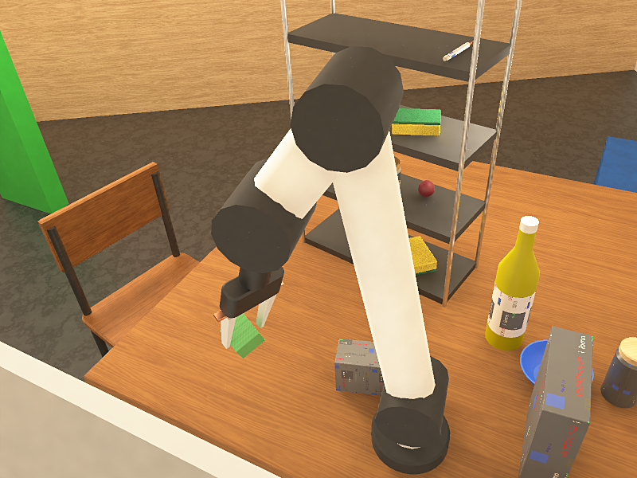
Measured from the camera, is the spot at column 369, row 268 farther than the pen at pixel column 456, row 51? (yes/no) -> No
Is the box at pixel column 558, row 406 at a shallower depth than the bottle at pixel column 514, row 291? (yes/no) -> Yes
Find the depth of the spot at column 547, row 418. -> 783 mm
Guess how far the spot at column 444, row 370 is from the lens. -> 925 mm
